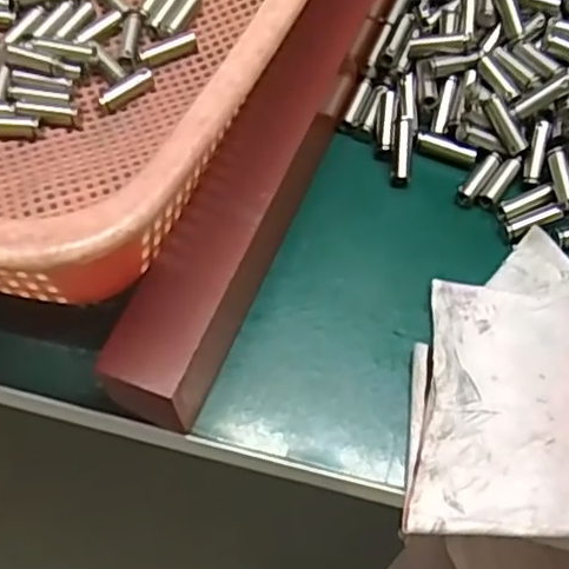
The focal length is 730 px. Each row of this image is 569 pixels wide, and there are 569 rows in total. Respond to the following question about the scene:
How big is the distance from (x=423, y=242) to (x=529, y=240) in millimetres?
40

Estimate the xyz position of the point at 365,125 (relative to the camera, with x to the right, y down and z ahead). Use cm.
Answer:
(3.3, -6.4, 29.9)

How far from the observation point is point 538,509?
0.226m

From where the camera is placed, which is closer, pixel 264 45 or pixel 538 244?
pixel 264 45

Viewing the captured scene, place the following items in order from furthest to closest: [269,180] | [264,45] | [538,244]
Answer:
1. [538,244]
2. [269,180]
3. [264,45]

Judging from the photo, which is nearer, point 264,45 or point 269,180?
point 264,45

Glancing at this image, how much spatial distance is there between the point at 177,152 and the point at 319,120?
0.118m

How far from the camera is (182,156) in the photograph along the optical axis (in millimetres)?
193

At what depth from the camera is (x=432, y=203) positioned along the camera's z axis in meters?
0.290

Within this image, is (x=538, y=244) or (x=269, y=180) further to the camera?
(x=538, y=244)

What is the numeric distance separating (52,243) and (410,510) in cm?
13.5

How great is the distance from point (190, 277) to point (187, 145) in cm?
5.0

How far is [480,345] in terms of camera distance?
25.5 cm

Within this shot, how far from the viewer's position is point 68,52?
1.007 feet

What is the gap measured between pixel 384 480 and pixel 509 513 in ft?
0.134

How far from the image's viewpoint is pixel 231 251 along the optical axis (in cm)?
23.4

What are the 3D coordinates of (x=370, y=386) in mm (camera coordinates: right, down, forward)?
(30, 36, 253)

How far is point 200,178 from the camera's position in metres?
0.248

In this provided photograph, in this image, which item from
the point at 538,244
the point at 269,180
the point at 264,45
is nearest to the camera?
the point at 264,45

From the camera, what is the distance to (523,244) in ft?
0.895

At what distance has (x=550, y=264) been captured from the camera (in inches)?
10.67

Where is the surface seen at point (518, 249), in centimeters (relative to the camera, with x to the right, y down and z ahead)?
(8.8, -1.3, 27.3)
